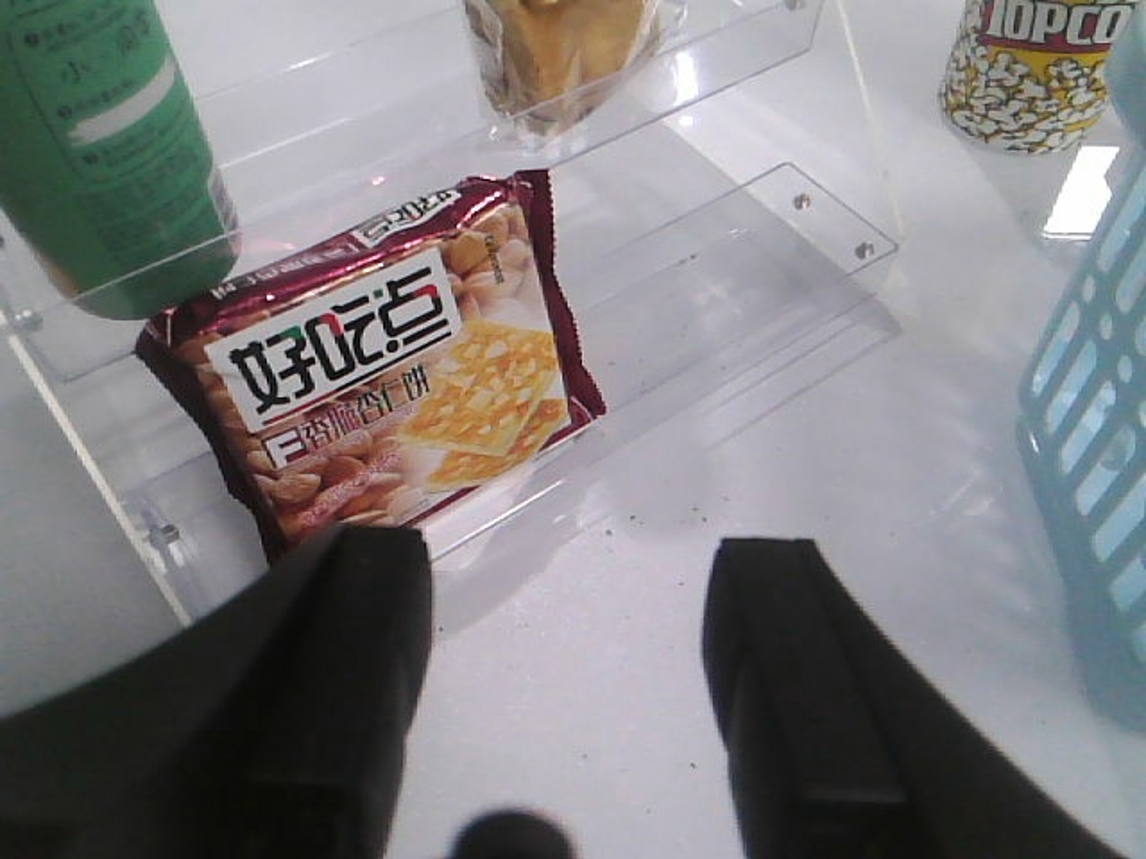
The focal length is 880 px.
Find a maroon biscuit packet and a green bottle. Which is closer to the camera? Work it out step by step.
Maroon biscuit packet: pixel (380, 371), depth ≈ 30.1 cm
Green bottle: pixel (110, 178), depth ≈ 26.0 cm
Comparison: 26.0 < 30.1
Closer: green bottle
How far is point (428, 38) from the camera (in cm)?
58.9
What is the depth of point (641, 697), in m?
0.329
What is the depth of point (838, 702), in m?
0.083
